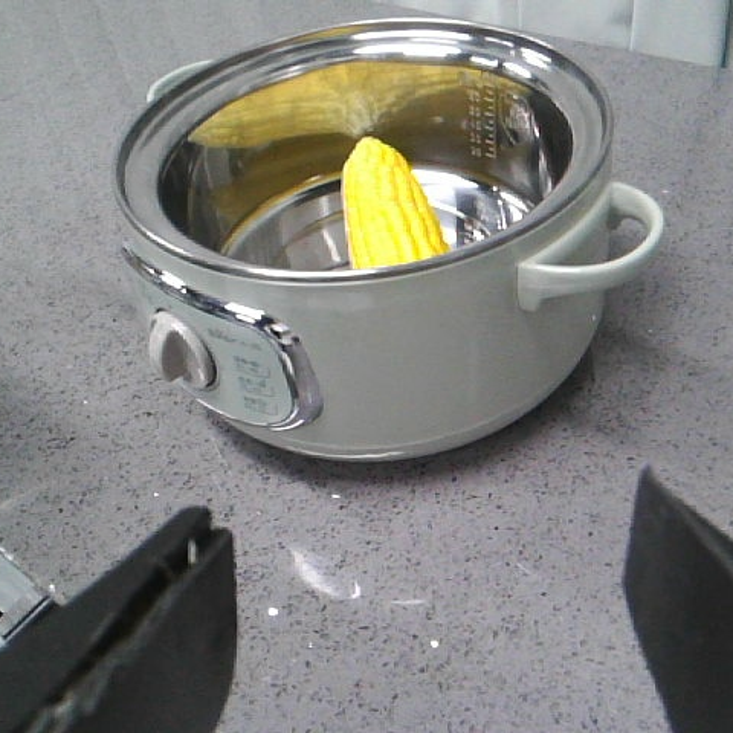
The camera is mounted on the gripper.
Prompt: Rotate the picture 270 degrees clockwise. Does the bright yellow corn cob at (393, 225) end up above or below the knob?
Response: above

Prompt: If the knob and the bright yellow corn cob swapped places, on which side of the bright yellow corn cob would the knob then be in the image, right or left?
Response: right

